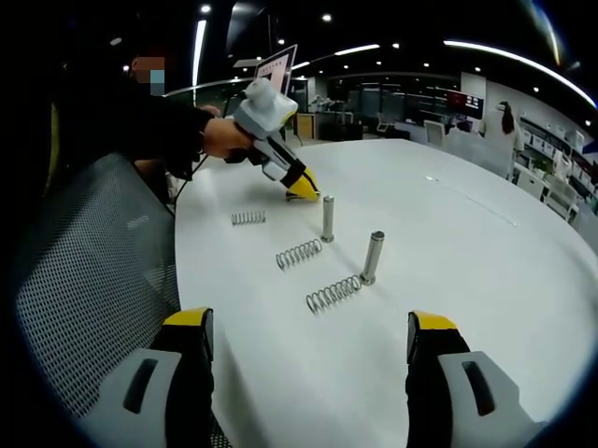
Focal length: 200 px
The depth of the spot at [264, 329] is 15 centimeters.
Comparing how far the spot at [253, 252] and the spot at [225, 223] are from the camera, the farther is the spot at [225, 223].
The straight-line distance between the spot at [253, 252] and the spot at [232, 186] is 25 centimeters.
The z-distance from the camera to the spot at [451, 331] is 6 centimeters.
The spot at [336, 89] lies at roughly 433 centimeters from the camera.
